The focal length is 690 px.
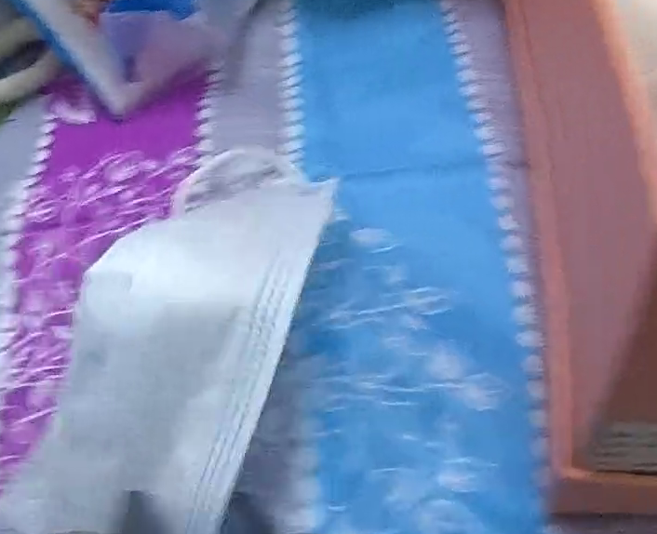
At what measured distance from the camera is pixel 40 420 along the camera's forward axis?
219 millimetres

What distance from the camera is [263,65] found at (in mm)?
315

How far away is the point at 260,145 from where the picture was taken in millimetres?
283

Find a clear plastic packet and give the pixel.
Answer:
[199, 346]

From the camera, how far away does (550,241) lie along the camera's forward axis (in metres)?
0.200

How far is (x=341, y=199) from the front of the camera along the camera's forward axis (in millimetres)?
256

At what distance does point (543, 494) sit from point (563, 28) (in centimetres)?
12.4

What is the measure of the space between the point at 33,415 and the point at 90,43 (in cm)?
17.5

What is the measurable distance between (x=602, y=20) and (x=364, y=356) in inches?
4.94

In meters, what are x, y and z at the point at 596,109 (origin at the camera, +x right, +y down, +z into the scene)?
(0.056, -0.033, 0.133)

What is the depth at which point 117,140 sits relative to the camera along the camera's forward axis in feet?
0.983

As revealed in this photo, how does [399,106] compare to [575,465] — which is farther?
[399,106]

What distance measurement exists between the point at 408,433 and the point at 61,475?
0.325ft

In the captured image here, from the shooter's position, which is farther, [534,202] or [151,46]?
[151,46]

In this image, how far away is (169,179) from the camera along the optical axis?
0.278 meters

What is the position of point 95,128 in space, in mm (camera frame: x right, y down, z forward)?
(-107, -67, 308)

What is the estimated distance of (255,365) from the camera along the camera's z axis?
133 millimetres

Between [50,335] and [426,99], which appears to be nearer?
[50,335]
